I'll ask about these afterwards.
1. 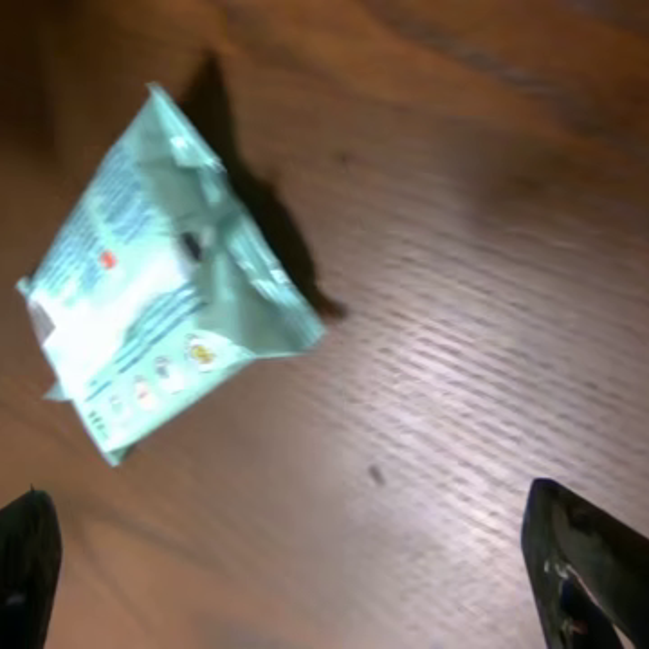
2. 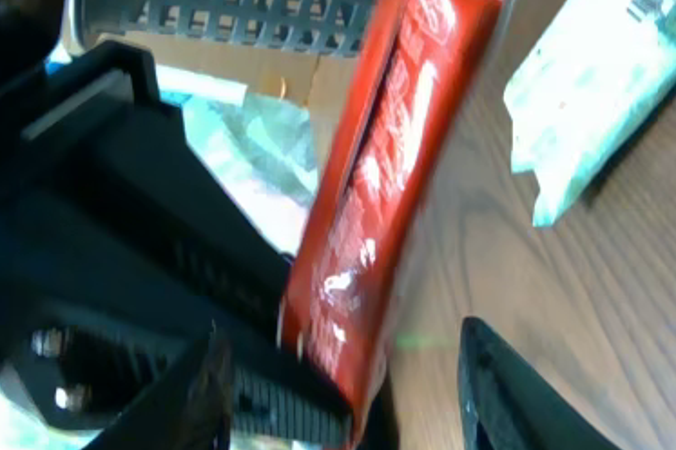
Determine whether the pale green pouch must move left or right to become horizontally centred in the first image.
right
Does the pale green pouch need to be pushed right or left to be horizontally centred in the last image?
left
